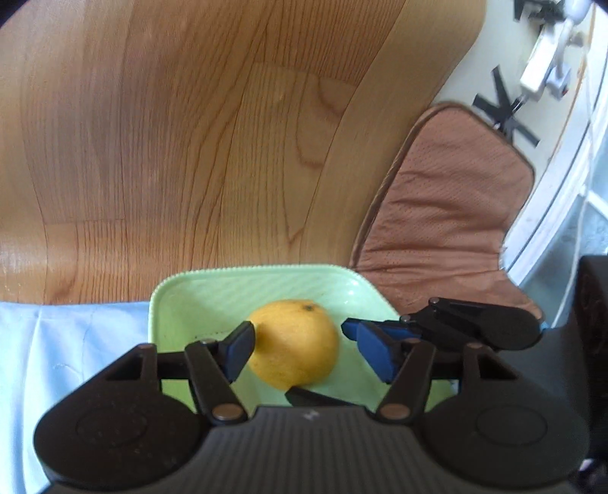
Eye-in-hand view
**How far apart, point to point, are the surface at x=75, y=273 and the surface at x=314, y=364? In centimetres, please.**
22.4 centimetres or so.

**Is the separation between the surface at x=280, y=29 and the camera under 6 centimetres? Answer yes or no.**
no

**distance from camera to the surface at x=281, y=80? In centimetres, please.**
17.4 centimetres from the camera.

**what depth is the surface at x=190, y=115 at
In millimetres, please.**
Estimated at 170 millimetres.

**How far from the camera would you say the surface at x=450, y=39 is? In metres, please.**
Looks like 0.166 metres.

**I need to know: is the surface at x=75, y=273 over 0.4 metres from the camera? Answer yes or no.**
no

